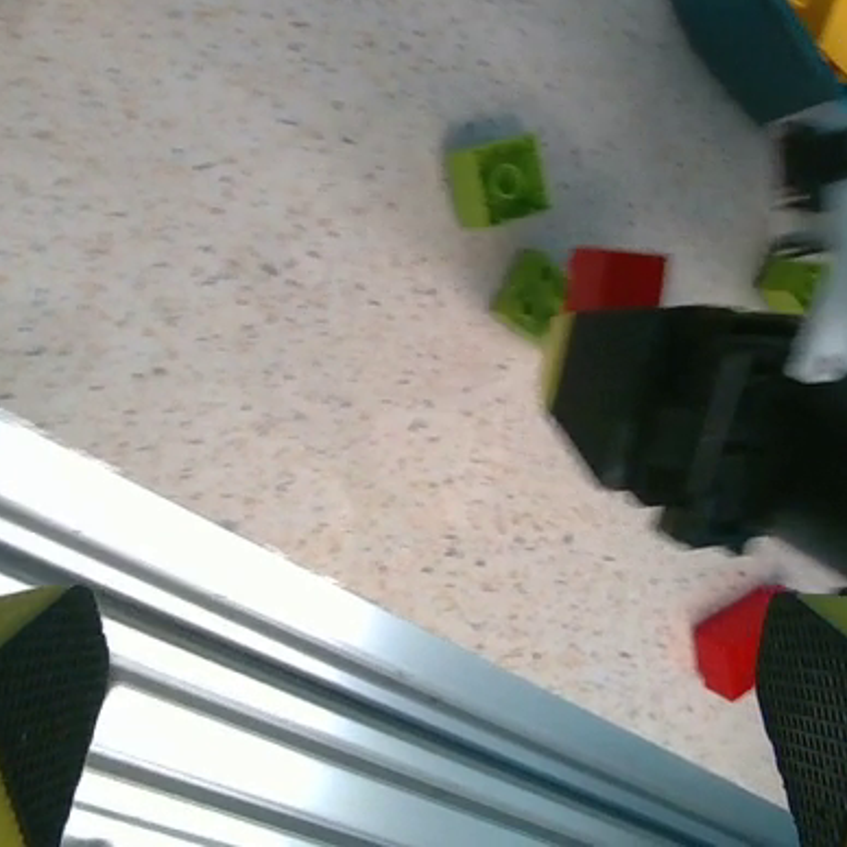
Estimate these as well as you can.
Input: In the camera view, which way is the yellow brick at (843, 18) from the lego at (498, 182): left or right?
Output: Right.
Input: With a forward move of 20 cm, do the fingertips end up short of where they'd be level with the lego at (498, 182)? (Y/N)
Output: Y.
Input: For the gripper to avoid the yellow brick at (843, 18), is the correct image-space direction down or up?
Output: Down.
